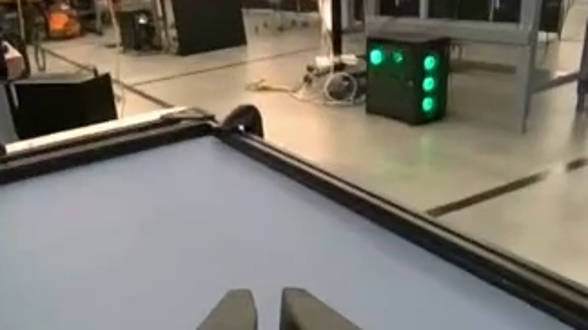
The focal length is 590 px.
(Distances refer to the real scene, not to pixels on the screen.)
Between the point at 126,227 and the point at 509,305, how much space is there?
1.078 feet

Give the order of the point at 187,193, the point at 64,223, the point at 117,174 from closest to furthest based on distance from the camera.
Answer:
the point at 64,223, the point at 187,193, the point at 117,174

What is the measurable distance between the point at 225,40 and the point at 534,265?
567.4 cm

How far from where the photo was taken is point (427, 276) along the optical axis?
430 mm

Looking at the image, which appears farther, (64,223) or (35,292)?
(64,223)

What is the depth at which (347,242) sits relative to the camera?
0.487 meters

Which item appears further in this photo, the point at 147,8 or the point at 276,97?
the point at 147,8

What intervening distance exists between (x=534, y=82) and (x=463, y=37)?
45.6 centimetres

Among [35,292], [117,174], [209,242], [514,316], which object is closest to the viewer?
[514,316]

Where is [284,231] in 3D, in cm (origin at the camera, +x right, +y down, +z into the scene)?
(-1.0, 5.8, 51.1)

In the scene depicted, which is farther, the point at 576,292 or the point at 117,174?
the point at 117,174

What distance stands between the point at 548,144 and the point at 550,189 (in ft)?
1.897

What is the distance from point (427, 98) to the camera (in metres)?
3.621

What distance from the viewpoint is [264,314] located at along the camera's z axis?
39.2 centimetres

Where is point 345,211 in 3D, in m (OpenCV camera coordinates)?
(0.044, 0.042, 0.540)

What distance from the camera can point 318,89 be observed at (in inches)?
171.55

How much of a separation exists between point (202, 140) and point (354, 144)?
8.540 ft

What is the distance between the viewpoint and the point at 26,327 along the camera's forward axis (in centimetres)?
38.6

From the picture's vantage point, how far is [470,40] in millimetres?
3563

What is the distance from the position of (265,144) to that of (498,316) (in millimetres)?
372

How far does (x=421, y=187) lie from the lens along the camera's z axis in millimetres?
2747

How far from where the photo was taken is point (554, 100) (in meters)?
3.863

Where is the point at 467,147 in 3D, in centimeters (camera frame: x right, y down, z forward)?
(86.6, -7.8, 319.1)
